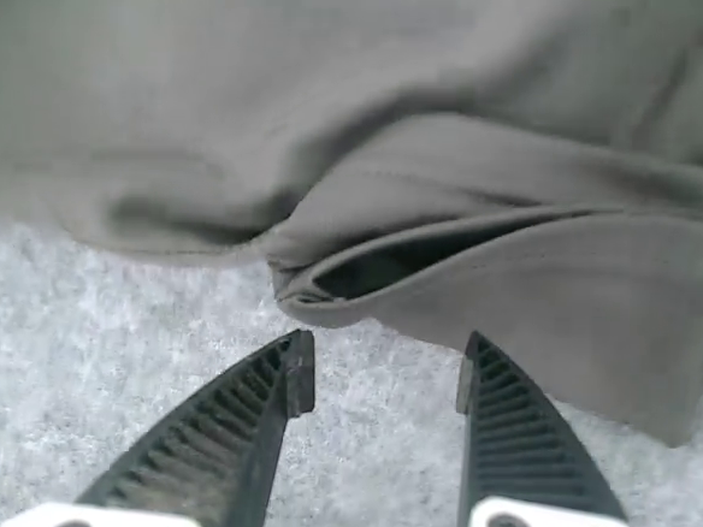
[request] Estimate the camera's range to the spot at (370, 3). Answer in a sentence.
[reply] From the viewpoint of this photo, the spot at (370, 3) is 13.9 centimetres away.
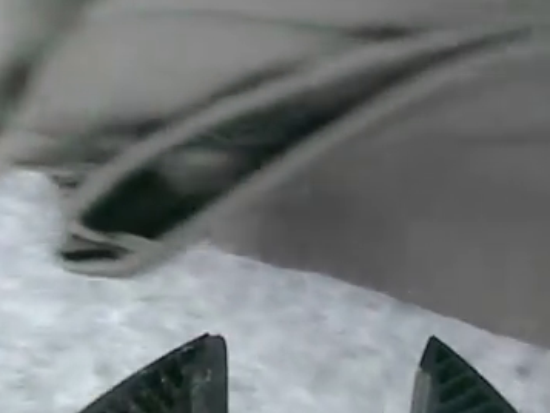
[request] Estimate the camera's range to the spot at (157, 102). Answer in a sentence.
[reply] From the viewpoint of this photo, the spot at (157, 102) is 13.5 centimetres away.
